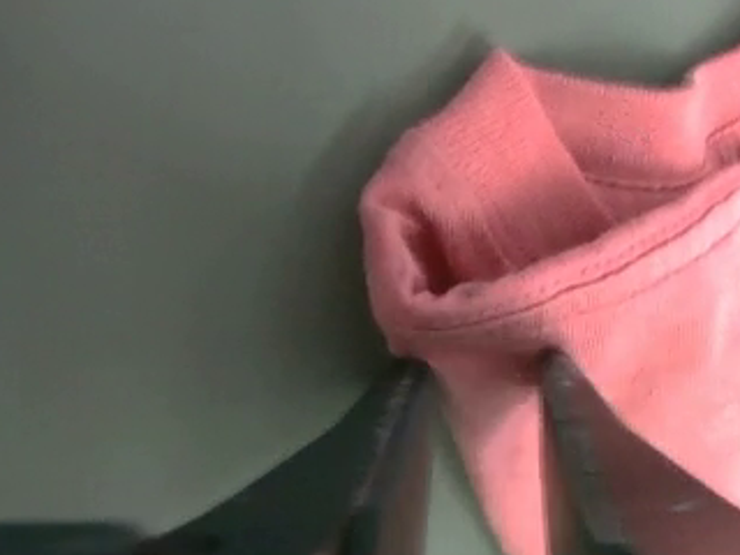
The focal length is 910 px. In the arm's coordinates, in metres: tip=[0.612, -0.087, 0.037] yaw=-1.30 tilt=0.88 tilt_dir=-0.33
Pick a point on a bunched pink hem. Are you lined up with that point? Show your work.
Bunched pink hem: pixel (514, 246)
Spot straight below the gripper: (482, 374)
Offset right in the image: about 0.005 m
Offset up in the image: about 0.021 m
Image right, in the arm's axes = (cos(yaw), sin(yaw)) = (cos(-1.30), sin(-1.30)) = (0.267, -0.964)
Image up, in the arm's axes = (-sin(yaw), cos(yaw)) = (0.964, 0.267)
Move = offset right * image right + offset up * image up = 0.005 * (0.267, -0.964) + 0.021 * (0.964, 0.267) = (0.022, 0.001) m
Target = tip + move = (0.612, -0.087) + (0.022, 0.001) = (0.634, -0.086) m
Length of the move = sqrt(0.022^2 + 0.001^2) = 0.022 m
Lined up (within 0.02 m)? 0.022 >= 0.02, so no
